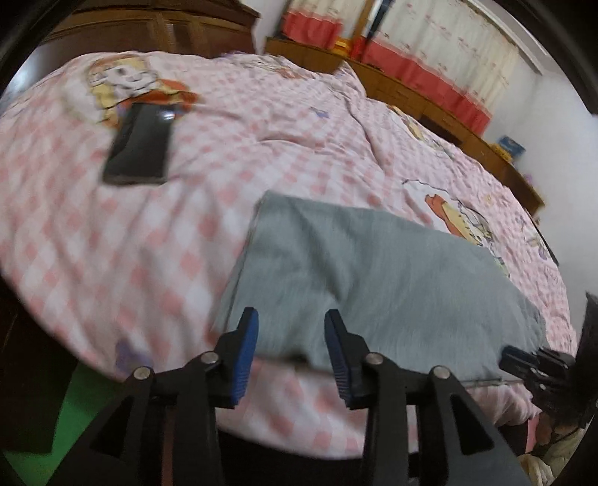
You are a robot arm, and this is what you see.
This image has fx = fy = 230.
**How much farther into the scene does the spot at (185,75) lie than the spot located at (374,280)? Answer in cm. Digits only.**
14.6

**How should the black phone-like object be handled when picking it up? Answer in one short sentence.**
Grip it gently by its long edges so the flat surface isn't scratched or pressed hard.

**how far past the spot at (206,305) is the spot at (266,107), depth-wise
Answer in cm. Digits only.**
22.4

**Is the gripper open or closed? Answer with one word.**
Open

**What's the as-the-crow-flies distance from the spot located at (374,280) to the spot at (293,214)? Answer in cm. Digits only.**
9.2

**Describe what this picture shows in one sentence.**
A black gripper is in front of a bed with pink checked, cartoon-print bedding, on which lie a piece of grey fabric and a dark, flat, phone-like object, with curtains in the background.

